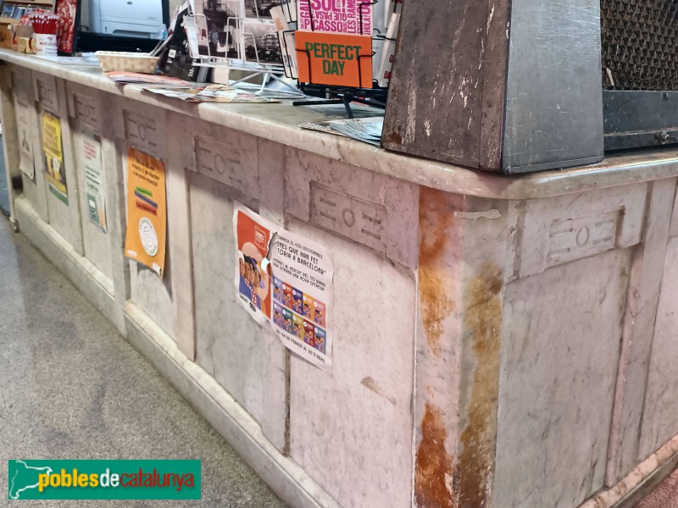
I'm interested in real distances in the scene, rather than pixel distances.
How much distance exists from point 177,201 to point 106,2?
1.63 metres

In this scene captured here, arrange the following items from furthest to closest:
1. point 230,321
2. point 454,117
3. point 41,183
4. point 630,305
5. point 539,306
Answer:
point 41,183 → point 230,321 → point 630,305 → point 539,306 → point 454,117

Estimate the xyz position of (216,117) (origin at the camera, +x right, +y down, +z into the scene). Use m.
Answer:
(-0.24, -0.27, 1.18)

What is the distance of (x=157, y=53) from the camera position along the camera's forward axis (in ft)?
6.18

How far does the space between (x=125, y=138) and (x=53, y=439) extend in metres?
0.89

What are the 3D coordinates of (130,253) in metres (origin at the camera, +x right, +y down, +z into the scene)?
(-0.68, 0.00, 1.97)

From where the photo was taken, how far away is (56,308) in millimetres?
2408

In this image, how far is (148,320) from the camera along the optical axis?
6.53 feet

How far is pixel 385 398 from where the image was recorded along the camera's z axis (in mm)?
1027

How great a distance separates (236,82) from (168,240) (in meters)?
0.49

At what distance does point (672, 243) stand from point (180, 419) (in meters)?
1.32

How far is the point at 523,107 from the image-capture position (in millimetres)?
708

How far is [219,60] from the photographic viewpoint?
1.50m

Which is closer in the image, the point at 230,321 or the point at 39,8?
the point at 230,321

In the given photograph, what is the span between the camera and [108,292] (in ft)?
7.39

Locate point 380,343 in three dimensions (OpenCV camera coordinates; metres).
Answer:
(0.07, 0.15, 1.01)

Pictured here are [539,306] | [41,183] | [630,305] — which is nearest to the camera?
[539,306]

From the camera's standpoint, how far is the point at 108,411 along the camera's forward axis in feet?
5.79

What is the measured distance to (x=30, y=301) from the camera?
2.46 meters

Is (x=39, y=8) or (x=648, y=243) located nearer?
(x=648, y=243)

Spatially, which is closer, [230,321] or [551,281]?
[551,281]

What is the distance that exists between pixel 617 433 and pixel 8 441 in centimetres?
150

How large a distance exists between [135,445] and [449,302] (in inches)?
44.3
